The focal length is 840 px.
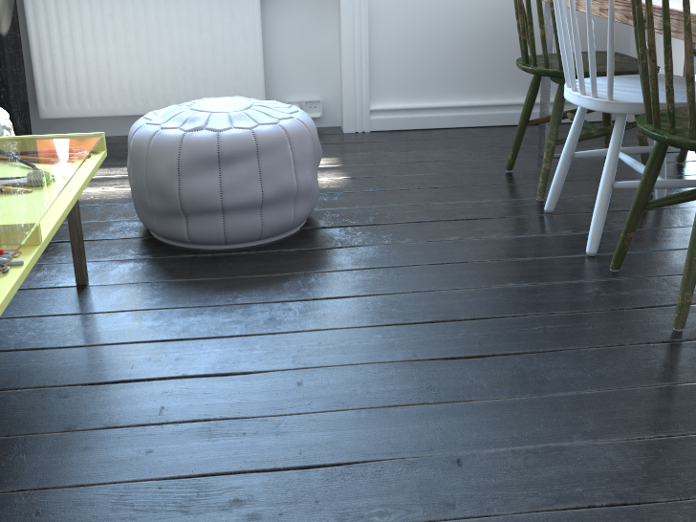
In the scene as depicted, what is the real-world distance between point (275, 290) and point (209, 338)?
296 mm

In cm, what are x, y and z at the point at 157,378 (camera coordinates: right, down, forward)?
(-41, 25, 184)

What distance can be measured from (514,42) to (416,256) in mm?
1742

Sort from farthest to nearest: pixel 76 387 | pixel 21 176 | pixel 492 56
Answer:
1. pixel 21 176
2. pixel 492 56
3. pixel 76 387

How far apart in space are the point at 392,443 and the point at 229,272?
0.92m

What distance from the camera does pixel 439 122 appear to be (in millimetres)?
3839

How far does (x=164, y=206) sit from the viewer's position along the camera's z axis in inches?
96.7

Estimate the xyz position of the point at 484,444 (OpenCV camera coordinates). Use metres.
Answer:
(0.25, 0.34, 1.59)

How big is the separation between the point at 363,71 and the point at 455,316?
6.33 ft

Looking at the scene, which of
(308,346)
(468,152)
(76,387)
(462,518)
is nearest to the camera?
(462,518)

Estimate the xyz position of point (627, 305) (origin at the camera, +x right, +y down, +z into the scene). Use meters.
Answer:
(0.70, 0.11, 2.10)

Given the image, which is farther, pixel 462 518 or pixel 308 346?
pixel 308 346

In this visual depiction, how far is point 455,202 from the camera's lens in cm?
287

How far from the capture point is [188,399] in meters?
1.76

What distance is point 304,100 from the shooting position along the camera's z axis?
3.85 metres

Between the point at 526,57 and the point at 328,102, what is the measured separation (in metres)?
1.26

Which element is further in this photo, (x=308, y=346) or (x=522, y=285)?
(x=522, y=285)

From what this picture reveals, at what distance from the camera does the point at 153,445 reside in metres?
1.61

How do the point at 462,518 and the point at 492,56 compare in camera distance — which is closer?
the point at 462,518

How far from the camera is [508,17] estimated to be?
371cm

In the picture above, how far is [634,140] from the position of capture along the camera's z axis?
359 cm

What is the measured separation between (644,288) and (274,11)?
2.22 metres

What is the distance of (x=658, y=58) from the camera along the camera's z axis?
11.9 ft
